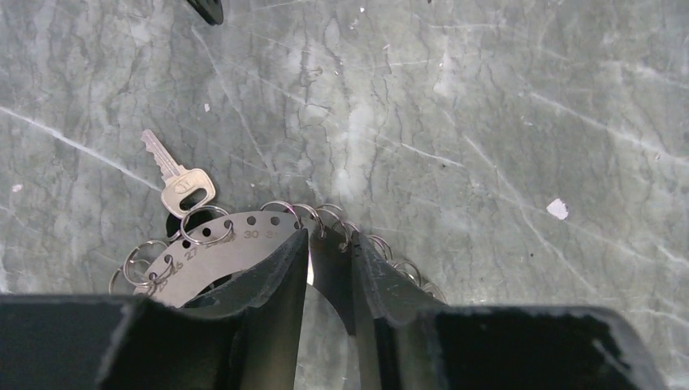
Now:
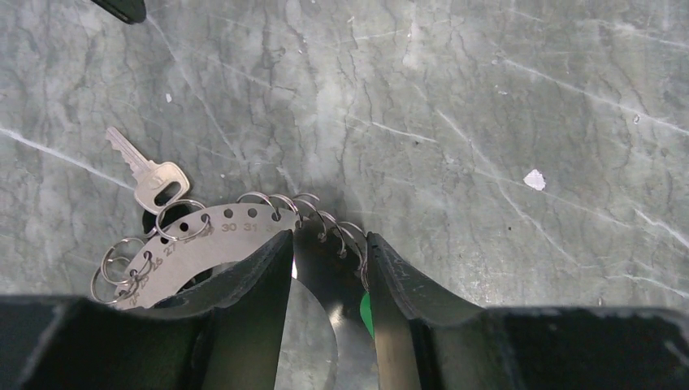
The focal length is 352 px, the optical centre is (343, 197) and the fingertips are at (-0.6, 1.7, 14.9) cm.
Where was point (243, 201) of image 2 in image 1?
[267, 209]
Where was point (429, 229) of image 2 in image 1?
[452, 250]
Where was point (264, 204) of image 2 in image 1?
[288, 213]
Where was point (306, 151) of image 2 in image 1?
[336, 167]
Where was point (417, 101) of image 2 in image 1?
[445, 127]
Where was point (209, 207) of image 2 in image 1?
[232, 214]
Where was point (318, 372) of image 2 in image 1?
[333, 388]
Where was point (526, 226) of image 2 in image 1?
[547, 254]
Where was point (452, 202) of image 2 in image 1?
[475, 225]
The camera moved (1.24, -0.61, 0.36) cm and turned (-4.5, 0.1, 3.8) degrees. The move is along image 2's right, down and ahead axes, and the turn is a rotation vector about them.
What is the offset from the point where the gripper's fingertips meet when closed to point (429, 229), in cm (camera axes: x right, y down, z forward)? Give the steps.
Same point in image 1: (452, 250)
Lens distortion: small
With the camera's turn undone = (452, 250) rotated by (4.5, -0.1, -3.8) degrees = (453, 215)
Parallax in x = 453 − 429 = 24 px
Pixels from centre = 453 − 343 = 110 px
Depth = (focal length × move right − pixels from centre × move ahead) / parallax = (352 × 1.24 − 110 × 0.36) / 24 = (436.48 − 39.6) / 24 = 396.88 / 24 = 16.5 cm
Right of the camera = (x − centre x) × depth / focal length = (429 − 343) × 16.5 / 352 = 4.0 cm
Down from the camera = (y − centre y) × depth / focal length = (229 − 197) × 16.5 / 352 = 1.5 cm
From the fingertips = (right, down, depth) − fingertips = (4.0, 1.5, 16.5) − (-0.6, 1.7, 14.9) = (4.6, -0.2, 1.6) cm
Between the fingers? maybe
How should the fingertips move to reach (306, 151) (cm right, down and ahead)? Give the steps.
Same point in image 1: (336, 167)
Lens distortion: small
With the camera's turn undone = (336, 167) rotated by (4.5, -0.1, -3.8) degrees = (332, 139)
Parallax in x = 332 − 306 = 26 px
Pixels from centre = 332 − 343 = -11 px
Depth = (focal length × move right − pixels from centre × move ahead) / parallax = (352 × 1.24 − (-11) × 0.36) / 26 = (436.48 − (-3.96)) / 26 = 440.44 / 26 = 16.9 cm
Right of the camera = (x − centre x) × depth / focal length = (306 − 343) × 16.9 / 352 = -1.8 cm
Down from the camera = (y − centre y) × depth / focal length = (151 − 197) × 16.9 / 352 = -2.2 cm
From the fingertips = (right, down, depth) − fingertips = (-1.8, -2.2, 16.9) − (-0.6, 1.7, 14.9) = (-1.2, -3.9, 2.0) cm
Between the fingers? no
